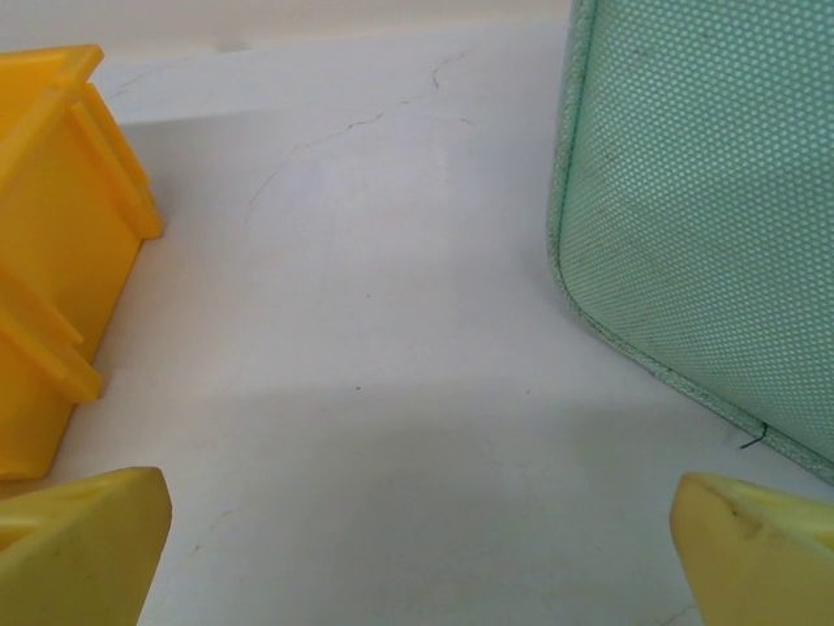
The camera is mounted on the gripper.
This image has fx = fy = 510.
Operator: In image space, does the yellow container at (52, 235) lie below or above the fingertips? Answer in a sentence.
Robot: In the shot, the yellow container at (52, 235) is above the fingertips.
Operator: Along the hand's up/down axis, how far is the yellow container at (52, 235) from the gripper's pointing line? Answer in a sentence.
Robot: According to the wrist camera, the yellow container at (52, 235) sits relative to the claw's center line at 17 millimetres up.
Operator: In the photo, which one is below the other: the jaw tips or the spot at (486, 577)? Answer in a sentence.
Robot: In the photo, the spot at (486, 577) is below the jaw tips.
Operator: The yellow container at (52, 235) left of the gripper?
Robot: Yes
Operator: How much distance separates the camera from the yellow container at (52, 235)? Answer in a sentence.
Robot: The picture puts the yellow container at (52, 235) at a depth of 176 millimetres.
